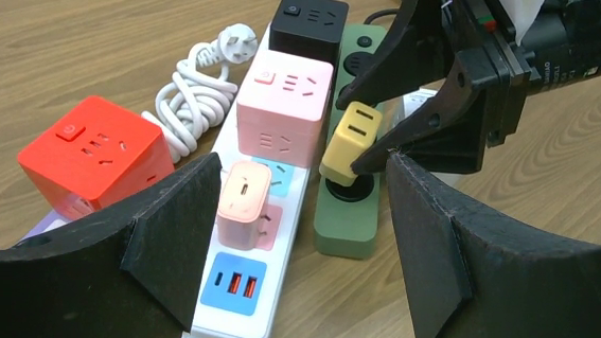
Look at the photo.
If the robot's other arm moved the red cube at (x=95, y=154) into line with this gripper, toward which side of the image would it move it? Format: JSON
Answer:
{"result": "right"}
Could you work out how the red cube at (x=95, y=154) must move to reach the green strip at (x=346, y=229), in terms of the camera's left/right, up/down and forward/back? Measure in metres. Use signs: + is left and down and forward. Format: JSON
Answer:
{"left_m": -0.147, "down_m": 0.058, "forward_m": 0.057}
